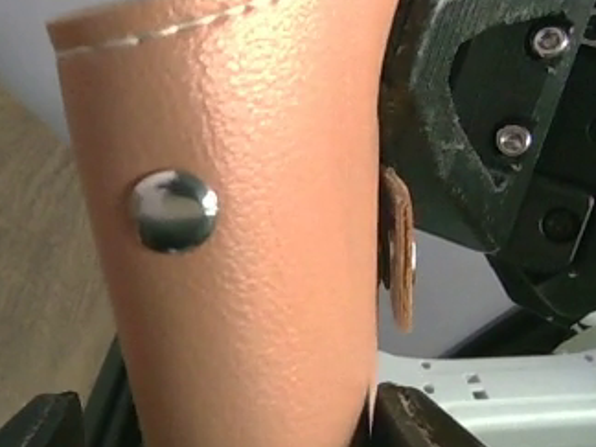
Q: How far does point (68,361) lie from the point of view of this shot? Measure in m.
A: 0.467 m
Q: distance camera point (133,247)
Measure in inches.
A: 2.6 in
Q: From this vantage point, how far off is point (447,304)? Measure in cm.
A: 74.5 cm
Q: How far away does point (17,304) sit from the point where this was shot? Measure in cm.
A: 46.1 cm
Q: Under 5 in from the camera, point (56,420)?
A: yes
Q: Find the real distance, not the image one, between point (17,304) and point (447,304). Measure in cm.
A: 43.7 cm
